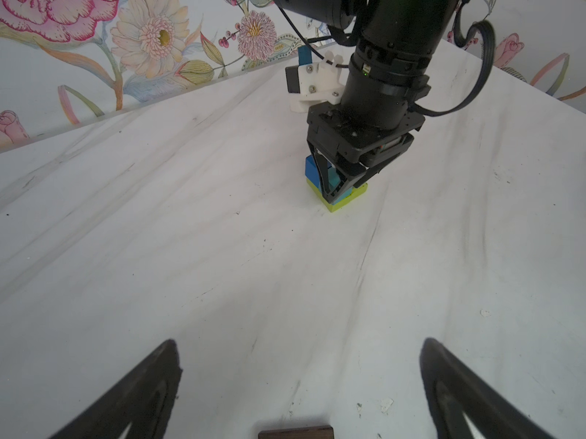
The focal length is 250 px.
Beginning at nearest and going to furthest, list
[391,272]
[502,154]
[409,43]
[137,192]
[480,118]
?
1. [409,43]
2. [391,272]
3. [137,192]
4. [502,154]
5. [480,118]

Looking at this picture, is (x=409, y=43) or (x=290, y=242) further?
(x=290, y=242)

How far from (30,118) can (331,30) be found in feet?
1.66

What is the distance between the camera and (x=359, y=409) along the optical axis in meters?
0.22

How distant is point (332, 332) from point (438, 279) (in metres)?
0.13

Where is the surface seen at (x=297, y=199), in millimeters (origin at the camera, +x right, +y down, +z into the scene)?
(7, -25, 331)

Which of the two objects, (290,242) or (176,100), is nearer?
(290,242)

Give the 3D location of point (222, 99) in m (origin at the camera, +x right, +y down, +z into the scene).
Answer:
(-0.127, -0.205, 0.447)

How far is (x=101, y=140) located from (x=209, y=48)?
0.25 metres

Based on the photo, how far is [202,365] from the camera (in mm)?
236

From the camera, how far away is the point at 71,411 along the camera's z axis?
0.22 m

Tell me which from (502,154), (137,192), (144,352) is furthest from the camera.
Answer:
(502,154)

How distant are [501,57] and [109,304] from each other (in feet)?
2.81

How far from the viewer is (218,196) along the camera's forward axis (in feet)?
1.10

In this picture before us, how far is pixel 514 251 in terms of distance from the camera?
0.29m

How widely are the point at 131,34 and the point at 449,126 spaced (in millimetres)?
548

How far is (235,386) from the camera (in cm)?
22.7

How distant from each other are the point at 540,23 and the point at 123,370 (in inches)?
33.91

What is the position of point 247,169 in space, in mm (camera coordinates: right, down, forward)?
(-66, -68, 359)

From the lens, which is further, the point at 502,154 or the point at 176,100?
the point at 176,100

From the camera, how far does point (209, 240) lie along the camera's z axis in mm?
302

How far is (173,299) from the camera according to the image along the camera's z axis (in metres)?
0.27

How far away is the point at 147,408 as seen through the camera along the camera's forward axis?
82 mm
